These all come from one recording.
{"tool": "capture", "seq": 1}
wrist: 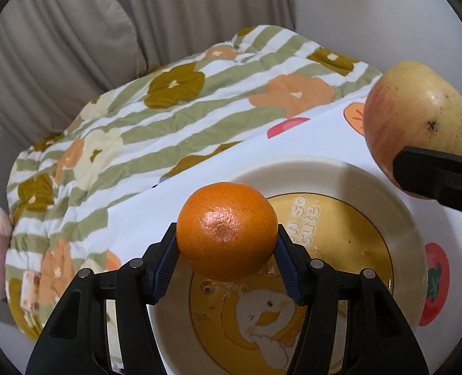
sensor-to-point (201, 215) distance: 9.1cm
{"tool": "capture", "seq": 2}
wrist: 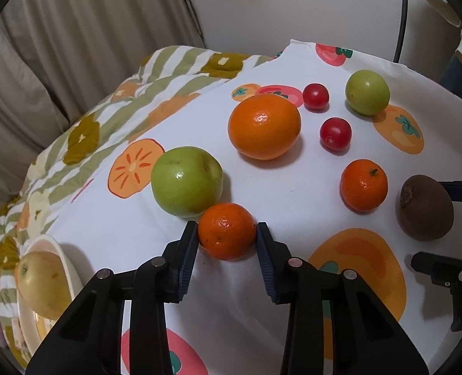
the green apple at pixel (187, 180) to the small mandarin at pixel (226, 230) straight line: 4.0cm
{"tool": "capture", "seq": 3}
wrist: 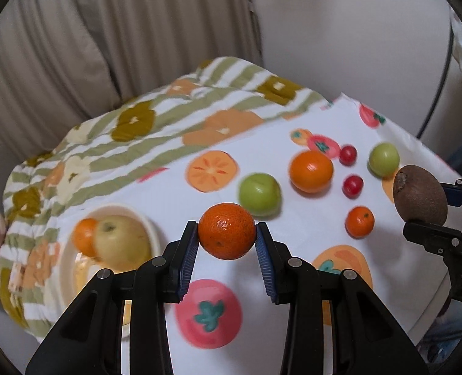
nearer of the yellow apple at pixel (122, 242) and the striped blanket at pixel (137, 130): the yellow apple
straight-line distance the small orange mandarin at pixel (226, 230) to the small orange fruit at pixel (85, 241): 22.0cm
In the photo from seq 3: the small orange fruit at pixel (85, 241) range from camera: 19.1cm
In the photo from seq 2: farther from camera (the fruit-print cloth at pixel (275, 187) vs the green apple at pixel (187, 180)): the fruit-print cloth
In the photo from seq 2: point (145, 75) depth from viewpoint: 80.6cm
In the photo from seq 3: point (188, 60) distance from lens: 103.3cm
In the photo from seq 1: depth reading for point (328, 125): 19.5cm
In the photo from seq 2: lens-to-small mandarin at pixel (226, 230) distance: 10.6cm
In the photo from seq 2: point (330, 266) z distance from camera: 10.6cm
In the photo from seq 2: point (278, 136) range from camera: 12.8cm
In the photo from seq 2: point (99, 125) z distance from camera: 57.1cm
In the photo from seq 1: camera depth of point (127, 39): 56.8cm
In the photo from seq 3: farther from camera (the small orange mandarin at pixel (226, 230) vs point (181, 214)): point (181, 214)
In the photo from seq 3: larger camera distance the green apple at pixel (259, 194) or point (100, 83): point (100, 83)
